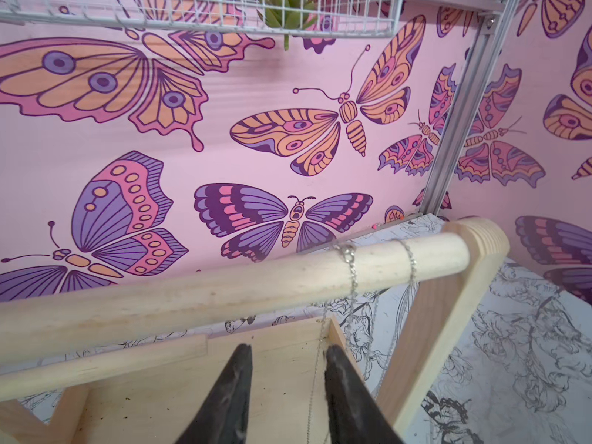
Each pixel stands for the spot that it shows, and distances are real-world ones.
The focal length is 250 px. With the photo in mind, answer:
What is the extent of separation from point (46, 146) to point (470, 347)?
568 mm

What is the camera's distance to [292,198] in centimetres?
45.4

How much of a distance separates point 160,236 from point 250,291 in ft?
1.079

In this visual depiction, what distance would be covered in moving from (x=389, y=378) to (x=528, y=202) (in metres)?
0.521

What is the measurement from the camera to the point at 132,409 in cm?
26.5

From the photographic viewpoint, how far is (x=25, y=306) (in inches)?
3.09

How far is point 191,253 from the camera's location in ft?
1.309

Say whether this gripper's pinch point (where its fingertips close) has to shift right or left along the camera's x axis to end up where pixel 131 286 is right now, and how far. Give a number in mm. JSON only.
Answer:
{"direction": "left", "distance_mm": 56}

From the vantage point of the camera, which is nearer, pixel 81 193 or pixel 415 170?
pixel 81 193

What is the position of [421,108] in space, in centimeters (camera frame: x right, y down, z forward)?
(25.4, -21.6, 50.9)

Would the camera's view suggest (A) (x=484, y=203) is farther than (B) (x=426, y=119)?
Yes

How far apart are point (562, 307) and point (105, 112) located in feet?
2.304

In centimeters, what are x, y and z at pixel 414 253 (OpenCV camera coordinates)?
(5.2, 1.3, 11.1)

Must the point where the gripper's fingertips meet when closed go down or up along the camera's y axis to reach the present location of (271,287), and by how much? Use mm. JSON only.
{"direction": "up", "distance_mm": 26}

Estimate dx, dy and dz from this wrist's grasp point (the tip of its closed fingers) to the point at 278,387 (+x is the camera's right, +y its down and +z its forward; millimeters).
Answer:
(-19, 131, 196)

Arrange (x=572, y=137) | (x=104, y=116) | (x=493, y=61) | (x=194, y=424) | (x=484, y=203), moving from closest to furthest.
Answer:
(x=194, y=424)
(x=104, y=116)
(x=572, y=137)
(x=493, y=61)
(x=484, y=203)

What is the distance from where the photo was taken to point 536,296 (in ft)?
1.409

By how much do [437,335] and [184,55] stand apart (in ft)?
1.145

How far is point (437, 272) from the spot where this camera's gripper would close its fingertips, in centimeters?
7.3

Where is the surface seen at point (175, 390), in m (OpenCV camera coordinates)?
(-0.137, 0.179, 0.282)

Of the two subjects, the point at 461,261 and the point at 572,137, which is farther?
the point at 572,137

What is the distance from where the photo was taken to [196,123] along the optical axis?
32.1 cm

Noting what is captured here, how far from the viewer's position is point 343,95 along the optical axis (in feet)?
1.343

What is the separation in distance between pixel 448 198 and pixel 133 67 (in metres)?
0.684

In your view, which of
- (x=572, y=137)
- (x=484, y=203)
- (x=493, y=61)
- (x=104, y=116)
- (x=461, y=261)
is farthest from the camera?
(x=484, y=203)

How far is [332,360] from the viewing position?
85 millimetres

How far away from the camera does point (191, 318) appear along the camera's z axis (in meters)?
0.085
